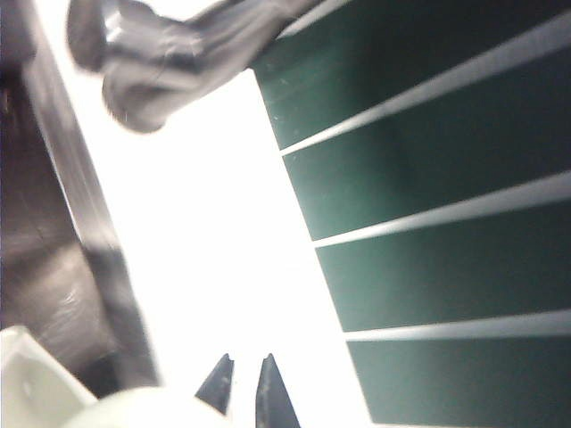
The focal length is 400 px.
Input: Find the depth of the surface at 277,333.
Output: 13.6 in
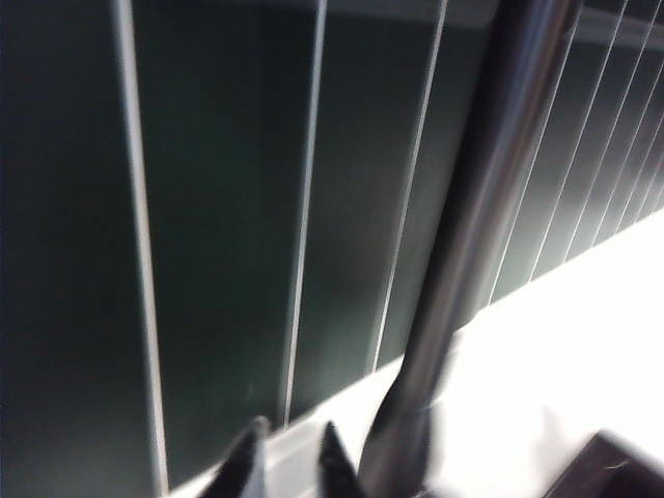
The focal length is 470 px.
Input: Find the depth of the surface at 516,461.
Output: 14.5 in
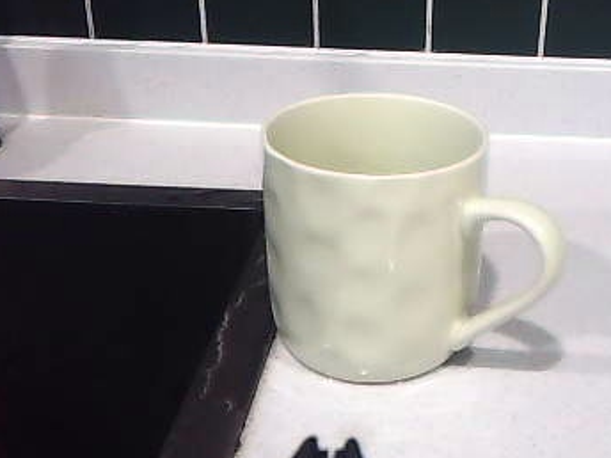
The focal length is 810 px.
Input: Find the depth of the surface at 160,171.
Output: 20.2 in
